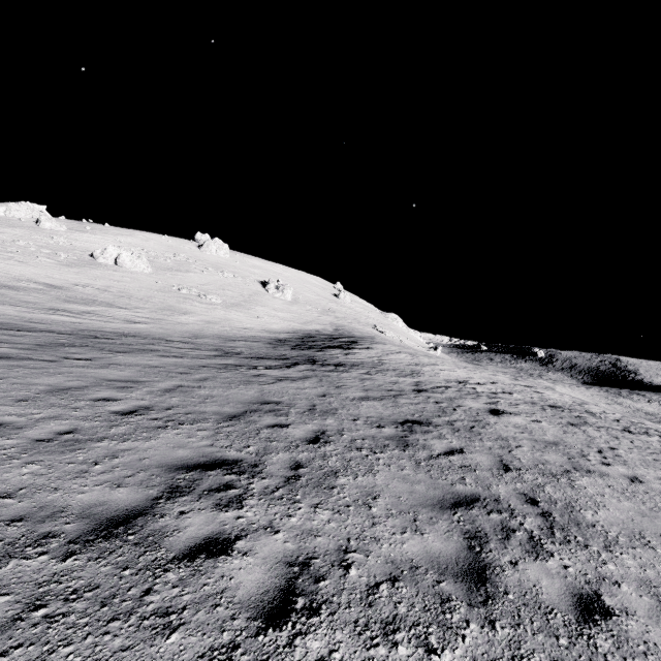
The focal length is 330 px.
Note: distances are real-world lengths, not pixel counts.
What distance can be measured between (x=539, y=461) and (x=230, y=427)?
714 centimetres

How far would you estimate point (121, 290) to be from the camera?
118 ft

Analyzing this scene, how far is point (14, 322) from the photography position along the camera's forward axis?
16.3m

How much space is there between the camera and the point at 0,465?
180 inches

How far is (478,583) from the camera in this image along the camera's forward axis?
3.65 m

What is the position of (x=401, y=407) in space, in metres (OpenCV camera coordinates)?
(2.37, 2.57, 11.05)

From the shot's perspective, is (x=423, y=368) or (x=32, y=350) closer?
(x=32, y=350)

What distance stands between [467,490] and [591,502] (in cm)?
234

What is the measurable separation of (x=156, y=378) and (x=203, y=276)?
161ft

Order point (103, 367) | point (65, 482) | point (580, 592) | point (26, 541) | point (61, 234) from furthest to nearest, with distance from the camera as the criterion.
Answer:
point (61, 234) > point (103, 367) > point (65, 482) > point (580, 592) > point (26, 541)

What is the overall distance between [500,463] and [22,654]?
7.71 m

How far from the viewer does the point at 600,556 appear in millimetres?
4438

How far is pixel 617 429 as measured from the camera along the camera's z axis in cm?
1322

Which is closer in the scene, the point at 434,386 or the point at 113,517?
the point at 113,517

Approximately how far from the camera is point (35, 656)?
7.62ft

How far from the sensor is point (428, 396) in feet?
44.1

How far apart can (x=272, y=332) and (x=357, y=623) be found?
115 ft

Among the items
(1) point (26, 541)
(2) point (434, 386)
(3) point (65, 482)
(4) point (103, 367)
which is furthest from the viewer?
(2) point (434, 386)

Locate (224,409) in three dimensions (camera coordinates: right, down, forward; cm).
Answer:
(-269, 201, 839)

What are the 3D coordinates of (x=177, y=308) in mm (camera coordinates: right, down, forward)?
(-16779, -2429, 36156)

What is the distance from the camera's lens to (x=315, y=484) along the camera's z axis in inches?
207

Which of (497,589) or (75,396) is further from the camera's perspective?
(75,396)

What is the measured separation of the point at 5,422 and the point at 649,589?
9.77 meters
